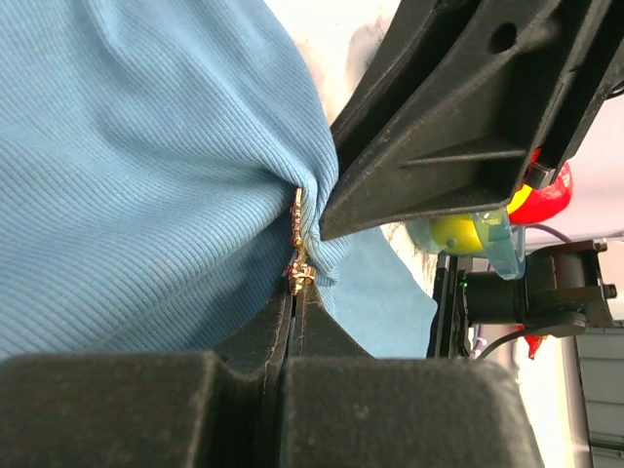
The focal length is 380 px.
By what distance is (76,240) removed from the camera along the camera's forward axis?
9.8cm

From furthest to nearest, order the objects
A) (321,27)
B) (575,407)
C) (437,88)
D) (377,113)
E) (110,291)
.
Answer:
1. (575,407)
2. (321,27)
3. (377,113)
4. (437,88)
5. (110,291)

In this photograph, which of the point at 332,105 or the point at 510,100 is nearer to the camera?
the point at 510,100

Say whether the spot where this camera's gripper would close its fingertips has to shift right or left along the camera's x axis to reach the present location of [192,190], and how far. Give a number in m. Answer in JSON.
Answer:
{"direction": "left", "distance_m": 0.032}

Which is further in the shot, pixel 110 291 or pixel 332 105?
pixel 332 105

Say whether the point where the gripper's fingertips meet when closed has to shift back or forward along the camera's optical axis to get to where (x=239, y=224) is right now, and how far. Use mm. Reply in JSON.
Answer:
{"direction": "back", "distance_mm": 30}

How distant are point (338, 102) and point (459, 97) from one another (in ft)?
0.498

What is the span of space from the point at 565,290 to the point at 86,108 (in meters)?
0.412

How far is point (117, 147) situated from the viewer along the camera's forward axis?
4.50 inches

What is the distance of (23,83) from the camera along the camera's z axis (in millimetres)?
96

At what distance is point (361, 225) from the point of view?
0.449 feet

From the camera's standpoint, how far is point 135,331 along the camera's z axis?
0.112 metres

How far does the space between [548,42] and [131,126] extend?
0.127 m

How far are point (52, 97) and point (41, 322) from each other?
61 mm

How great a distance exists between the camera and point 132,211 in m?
0.110

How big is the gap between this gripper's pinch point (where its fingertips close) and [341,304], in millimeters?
81

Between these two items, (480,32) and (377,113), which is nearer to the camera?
(480,32)

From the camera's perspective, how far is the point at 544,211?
0.350 meters

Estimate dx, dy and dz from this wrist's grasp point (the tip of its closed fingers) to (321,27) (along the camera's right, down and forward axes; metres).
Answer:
(0.011, -0.154, 0.094)

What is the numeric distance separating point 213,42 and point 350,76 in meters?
0.163

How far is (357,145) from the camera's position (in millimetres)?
140

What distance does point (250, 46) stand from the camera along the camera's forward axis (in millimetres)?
131

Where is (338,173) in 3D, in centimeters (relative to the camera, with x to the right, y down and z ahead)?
(0.9, -2.4, 13.9)

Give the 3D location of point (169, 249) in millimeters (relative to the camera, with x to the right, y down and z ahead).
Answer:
(-40, 3, 104)

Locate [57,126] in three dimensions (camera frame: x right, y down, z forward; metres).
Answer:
(-0.070, -0.031, 0.103)

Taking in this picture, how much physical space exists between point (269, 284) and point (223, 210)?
4.1cm

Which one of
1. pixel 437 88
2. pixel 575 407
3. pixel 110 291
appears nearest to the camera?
pixel 110 291
